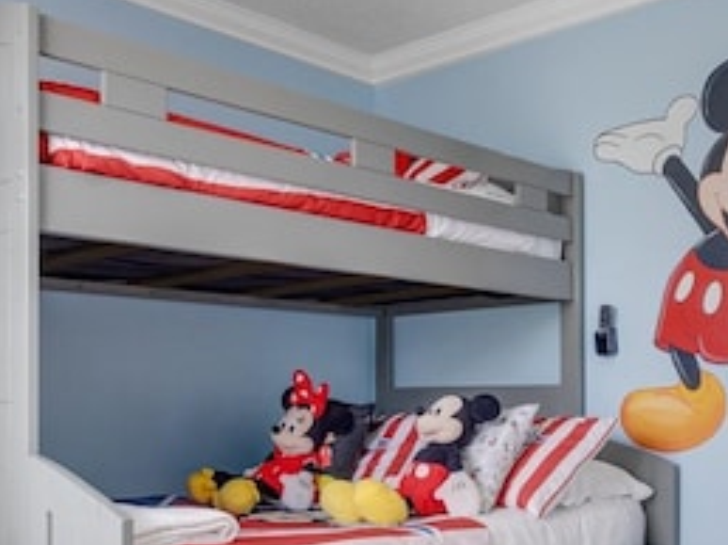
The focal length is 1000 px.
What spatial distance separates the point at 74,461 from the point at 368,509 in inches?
45.6

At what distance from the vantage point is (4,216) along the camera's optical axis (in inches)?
84.1

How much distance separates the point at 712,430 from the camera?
3.07m

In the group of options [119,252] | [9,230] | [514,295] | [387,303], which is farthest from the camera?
[387,303]

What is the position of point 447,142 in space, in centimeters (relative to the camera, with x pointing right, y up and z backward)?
(26, 39, -305)

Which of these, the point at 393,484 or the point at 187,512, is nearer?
the point at 187,512

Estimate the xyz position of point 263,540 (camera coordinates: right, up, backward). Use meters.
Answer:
(-0.22, -0.61, -2.26)

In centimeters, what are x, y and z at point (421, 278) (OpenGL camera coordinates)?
(17, -2, -286)

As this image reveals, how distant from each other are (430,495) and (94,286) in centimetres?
131

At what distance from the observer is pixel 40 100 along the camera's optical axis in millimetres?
2144

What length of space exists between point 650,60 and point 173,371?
1957 millimetres

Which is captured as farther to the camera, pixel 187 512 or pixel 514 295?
pixel 514 295

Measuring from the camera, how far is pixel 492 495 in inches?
110

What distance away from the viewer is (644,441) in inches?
128

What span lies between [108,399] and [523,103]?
5.98 feet

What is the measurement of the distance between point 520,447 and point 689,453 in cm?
62

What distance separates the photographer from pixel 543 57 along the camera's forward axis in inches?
146

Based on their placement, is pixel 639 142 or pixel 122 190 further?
pixel 639 142

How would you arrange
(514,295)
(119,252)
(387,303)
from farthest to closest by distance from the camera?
(387,303) > (514,295) > (119,252)

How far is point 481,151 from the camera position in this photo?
3.19 metres

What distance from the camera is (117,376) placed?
3.40 meters

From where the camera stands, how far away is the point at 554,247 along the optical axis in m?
3.38

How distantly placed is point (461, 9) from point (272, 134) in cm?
85
